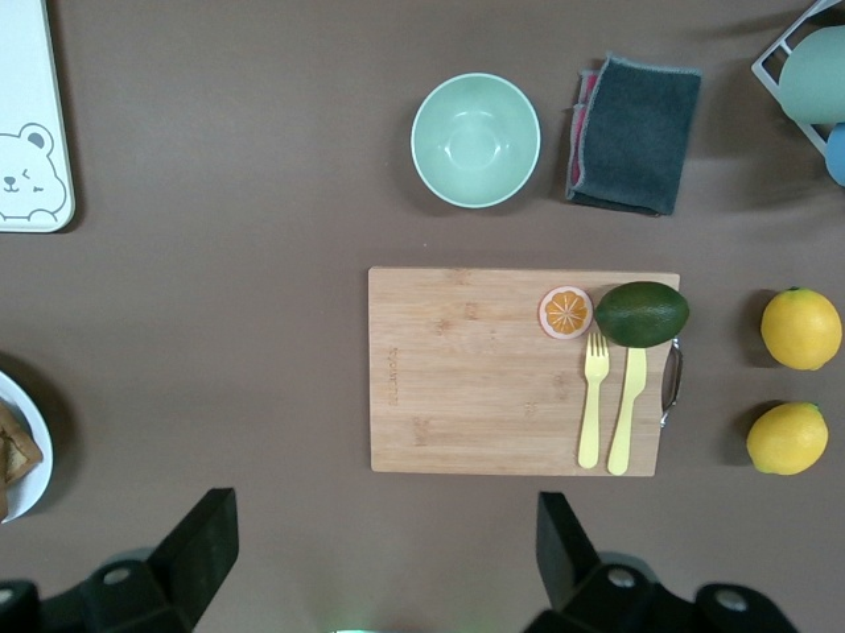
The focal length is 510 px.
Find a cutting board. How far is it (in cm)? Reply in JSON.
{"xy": [462, 383], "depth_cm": 56.7}
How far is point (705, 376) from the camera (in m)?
0.570
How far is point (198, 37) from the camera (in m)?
0.508
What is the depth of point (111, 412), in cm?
60.0
